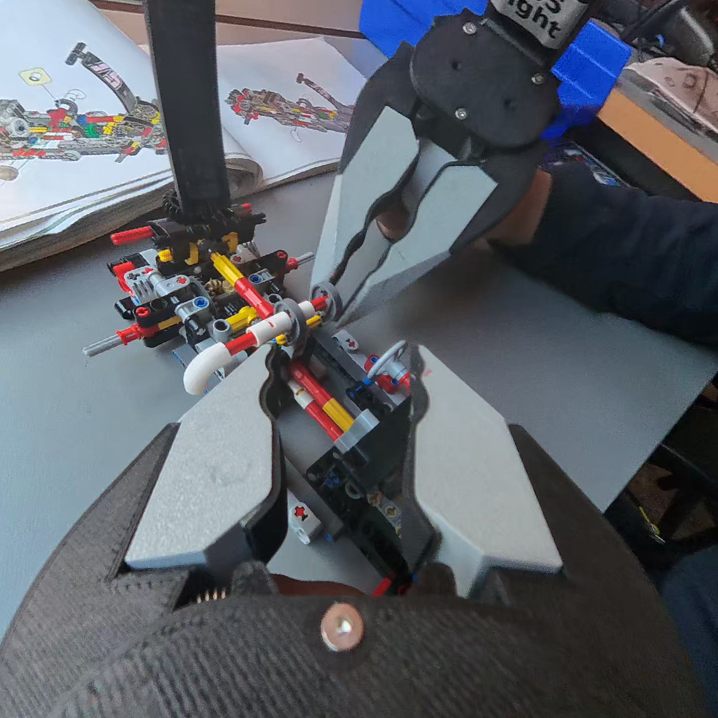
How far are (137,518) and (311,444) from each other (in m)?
0.116

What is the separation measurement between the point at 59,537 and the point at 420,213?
0.203 metres

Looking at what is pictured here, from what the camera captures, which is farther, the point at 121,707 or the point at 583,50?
the point at 583,50

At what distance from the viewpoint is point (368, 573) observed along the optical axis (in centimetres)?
15.4

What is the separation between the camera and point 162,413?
0.163m

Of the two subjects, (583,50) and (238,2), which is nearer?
(238,2)

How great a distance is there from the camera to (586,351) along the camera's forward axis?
0.955 ft

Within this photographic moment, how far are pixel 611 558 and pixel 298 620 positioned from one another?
55 mm

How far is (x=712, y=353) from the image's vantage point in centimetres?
34.7

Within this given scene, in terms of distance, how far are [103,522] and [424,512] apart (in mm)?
62

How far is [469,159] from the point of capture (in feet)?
0.600

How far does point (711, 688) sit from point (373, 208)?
28.6 centimetres

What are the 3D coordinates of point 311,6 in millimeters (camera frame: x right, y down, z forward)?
(-68, -482, 519)

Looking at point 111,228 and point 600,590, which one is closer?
point 600,590

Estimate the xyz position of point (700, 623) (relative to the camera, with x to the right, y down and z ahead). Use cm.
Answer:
(18.9, 14.8, 19.5)

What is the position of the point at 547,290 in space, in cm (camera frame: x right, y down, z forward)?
(16.4, -5.8, 32.1)

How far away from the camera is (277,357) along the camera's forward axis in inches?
4.90

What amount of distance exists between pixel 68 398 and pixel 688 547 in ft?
1.478

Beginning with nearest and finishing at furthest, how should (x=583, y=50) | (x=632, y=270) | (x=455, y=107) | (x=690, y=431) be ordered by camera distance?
(x=455, y=107)
(x=632, y=270)
(x=690, y=431)
(x=583, y=50)

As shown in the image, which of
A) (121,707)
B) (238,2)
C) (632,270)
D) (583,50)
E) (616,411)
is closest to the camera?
(121,707)

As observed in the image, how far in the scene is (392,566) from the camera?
0.453 ft

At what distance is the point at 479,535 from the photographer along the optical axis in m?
0.064

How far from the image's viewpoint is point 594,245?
0.290 m
